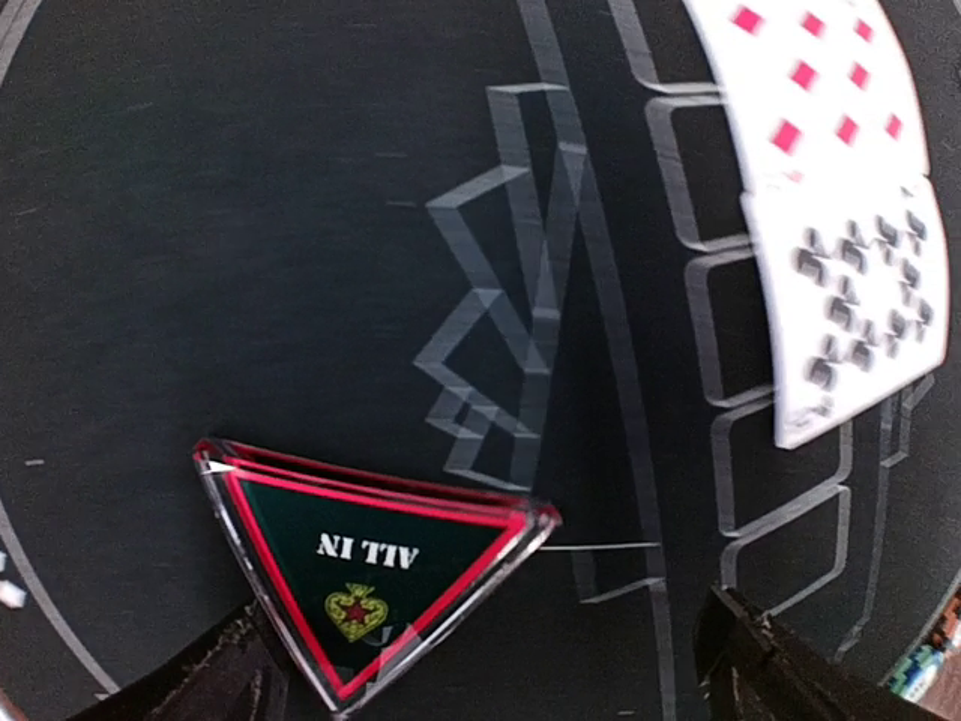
Question: How do I get my jaws over to the red-edged triangle marker? Need all three directions. Use inches. Use signs: + is right and down and forward.
Answer: -0.9, -0.7, +0.0

